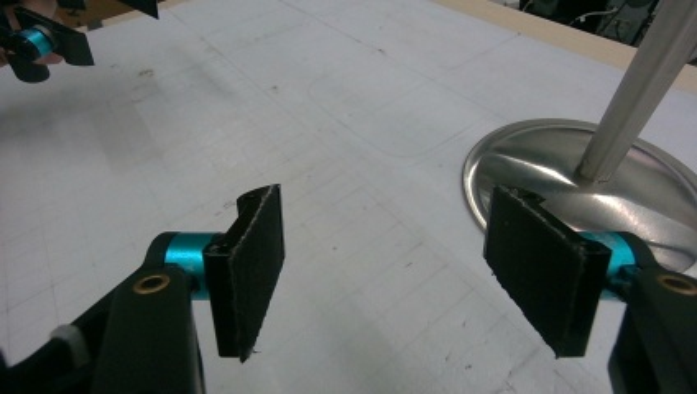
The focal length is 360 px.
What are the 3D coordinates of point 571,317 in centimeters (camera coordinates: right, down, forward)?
(4.3, 2.3, 6.9)

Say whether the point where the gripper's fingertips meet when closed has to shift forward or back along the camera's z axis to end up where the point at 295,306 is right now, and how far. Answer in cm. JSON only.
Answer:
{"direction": "forward", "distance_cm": 8.1}

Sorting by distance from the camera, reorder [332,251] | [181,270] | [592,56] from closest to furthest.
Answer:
[181,270]
[332,251]
[592,56]

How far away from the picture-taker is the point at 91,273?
0.219 metres

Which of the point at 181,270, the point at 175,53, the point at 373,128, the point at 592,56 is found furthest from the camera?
the point at 175,53

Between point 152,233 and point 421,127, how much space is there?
0.688ft

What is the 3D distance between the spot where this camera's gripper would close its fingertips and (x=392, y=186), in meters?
0.135

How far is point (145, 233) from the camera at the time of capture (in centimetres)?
23.5

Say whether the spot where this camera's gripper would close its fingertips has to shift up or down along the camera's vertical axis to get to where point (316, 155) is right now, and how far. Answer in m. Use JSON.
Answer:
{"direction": "up", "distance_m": 0.038}

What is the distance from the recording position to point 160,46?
42.7 centimetres

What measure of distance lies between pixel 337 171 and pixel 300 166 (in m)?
0.029

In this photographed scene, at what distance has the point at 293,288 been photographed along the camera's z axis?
0.656ft

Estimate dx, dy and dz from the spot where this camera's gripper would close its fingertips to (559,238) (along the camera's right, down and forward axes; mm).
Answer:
(34, 2, -40)

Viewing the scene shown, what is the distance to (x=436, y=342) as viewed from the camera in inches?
6.83

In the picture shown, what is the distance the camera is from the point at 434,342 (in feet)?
0.569

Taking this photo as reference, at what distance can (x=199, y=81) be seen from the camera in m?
0.364

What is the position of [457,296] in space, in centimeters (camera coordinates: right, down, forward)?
(5.8, 5.3, 18.8)

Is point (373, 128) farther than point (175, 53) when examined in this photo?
No

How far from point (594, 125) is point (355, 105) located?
0.183 metres

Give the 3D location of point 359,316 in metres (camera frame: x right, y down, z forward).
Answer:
(0.006, 0.062, 0.186)

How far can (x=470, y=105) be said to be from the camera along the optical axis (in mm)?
296

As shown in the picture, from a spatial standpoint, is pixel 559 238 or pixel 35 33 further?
pixel 35 33

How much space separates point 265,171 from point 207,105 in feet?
0.382

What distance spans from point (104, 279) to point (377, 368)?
17.0 centimetres

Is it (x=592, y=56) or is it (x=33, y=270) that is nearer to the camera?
(x=33, y=270)

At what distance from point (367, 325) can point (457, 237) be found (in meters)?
0.076

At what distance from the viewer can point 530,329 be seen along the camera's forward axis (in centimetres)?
17.4
